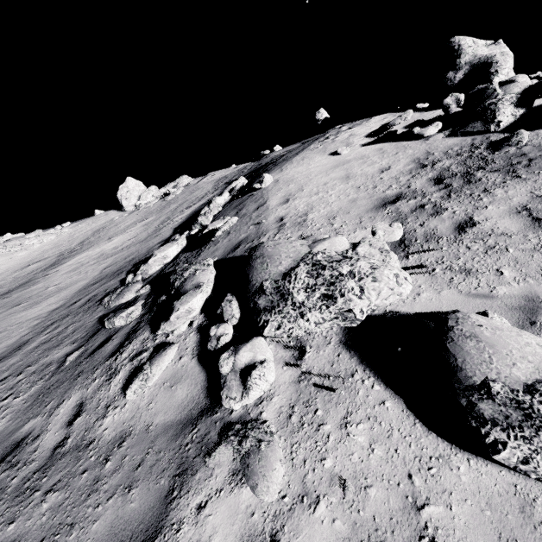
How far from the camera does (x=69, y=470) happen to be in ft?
13.0

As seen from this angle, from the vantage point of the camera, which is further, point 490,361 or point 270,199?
point 270,199

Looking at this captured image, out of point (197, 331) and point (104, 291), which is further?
point (104, 291)

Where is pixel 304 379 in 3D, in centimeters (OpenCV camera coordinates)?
(45, 148, 377)

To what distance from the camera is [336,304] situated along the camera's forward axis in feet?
12.2

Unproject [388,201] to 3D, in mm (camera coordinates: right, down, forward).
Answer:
(2927, -1734, 6880)

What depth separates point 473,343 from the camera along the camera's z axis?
2.91 meters

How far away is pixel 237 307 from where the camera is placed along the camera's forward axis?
4.95 meters

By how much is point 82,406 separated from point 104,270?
11029 millimetres

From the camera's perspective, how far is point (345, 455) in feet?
9.32

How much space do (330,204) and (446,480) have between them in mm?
6288

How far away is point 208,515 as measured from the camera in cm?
276

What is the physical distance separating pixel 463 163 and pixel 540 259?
4507 millimetres

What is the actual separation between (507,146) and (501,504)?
8399 millimetres

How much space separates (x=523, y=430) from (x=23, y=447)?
7029 mm

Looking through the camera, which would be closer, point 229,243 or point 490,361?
point 490,361

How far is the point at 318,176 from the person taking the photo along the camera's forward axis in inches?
391

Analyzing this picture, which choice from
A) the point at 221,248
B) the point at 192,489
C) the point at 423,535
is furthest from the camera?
the point at 221,248

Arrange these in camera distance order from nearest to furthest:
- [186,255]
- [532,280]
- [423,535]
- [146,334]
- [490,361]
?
[423,535] < [490,361] < [532,280] < [146,334] < [186,255]

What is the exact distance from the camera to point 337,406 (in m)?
3.30

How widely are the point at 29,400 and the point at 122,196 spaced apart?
93.2ft

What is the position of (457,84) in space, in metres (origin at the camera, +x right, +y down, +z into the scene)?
(8.27, -8.29, 12.24)

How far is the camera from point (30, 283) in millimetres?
17645
